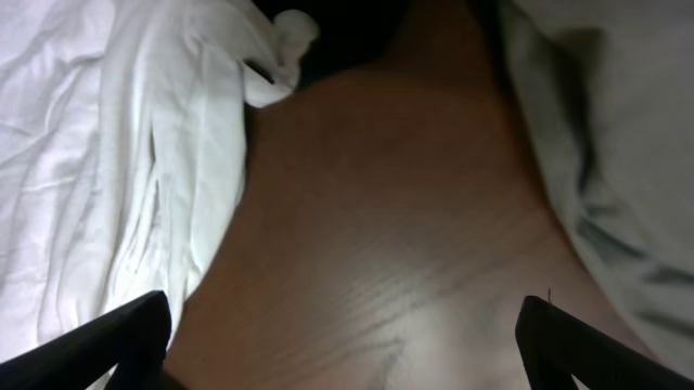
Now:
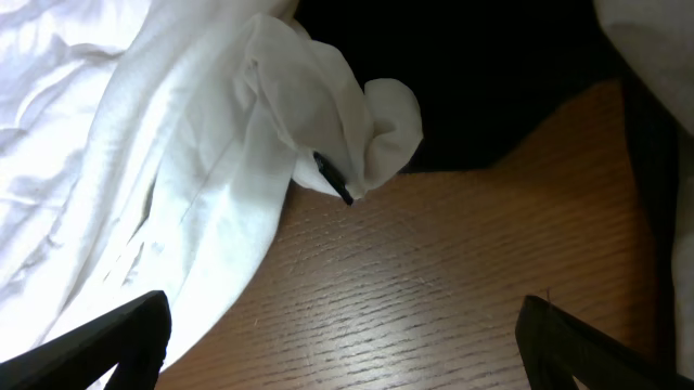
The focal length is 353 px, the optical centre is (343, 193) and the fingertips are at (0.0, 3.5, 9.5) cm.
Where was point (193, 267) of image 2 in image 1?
[196, 187]
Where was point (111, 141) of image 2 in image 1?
[115, 103]
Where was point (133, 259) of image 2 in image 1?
[154, 197]
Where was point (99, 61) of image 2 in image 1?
[91, 63]
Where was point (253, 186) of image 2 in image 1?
[217, 110]
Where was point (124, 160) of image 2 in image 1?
[127, 119]
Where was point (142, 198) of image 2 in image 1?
[146, 145]
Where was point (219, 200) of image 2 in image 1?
[198, 128]
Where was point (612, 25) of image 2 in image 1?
out of view
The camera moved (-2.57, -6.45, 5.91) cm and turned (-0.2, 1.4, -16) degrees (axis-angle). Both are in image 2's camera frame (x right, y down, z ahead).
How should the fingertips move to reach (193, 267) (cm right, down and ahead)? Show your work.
Match in image 1: (196, 187)
Lens distortion: small
With the camera's turn undone = (196, 187) rotated by (0.2, -1.4, 16) degrees = (193, 144)
Shift in y = 144 - 267 = -123 px
Pixels from centre = 144 - 193 = -49 px
Depth = (focal length · move down - pixels from centre · move ahead) / shift = (353 · (-6.45) - (-49) · 5.91) / (-123) = (-2276.85 - (-289.59)) / (-123) = -1987.26 / (-123) = 16.2 cm
Right of the camera = (x - centre x) · depth / focal length = (193 - 343) · 16.2 / 353 = -6.9 cm
Down from the camera = (y - centre y) · depth / focal length = (267 - 193) · 16.2 / 353 = 3.4 cm
Offset = (right, down, depth) - fingertips = (-6.9, 3.4, 16.2) - (0.0, 3.5, 9.5) = (-6.9, -0.1, 6.7) cm
Between the fingers? no
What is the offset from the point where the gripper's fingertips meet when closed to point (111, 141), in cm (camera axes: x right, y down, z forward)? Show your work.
Match in image 1: (115, 103)
Lens distortion: small
With the camera's turn undone = (115, 103) rotated by (0.2, -1.4, 16) degrees = (137, 39)
Shift in y = 39 - 141 = -102 px
Pixels from centre = 39 - 193 = -154 px
Depth = (focal length · move down - pixels from centre · move ahead) / shift = (353 · (-6.45) - (-154) · 5.91) / (-102) = (-2276.85 - (-910.14)) / (-102) = -1366.71 / (-102) = 13.4 cm
Right of the camera = (x - centre x) · depth / focal length = (111 - 343) · 13.4 / 353 = -8.8 cm
Down from the camera = (y - centre y) · depth / focal length = (141 - 193) · 13.4 / 353 = -2.0 cm
Offset = (right, down, depth) - fingertips = (-8.8, -2.0, 13.4) - (0.0, 3.5, 9.5) = (-8.8, -5.5, 3.9) cm
Between the fingers? no
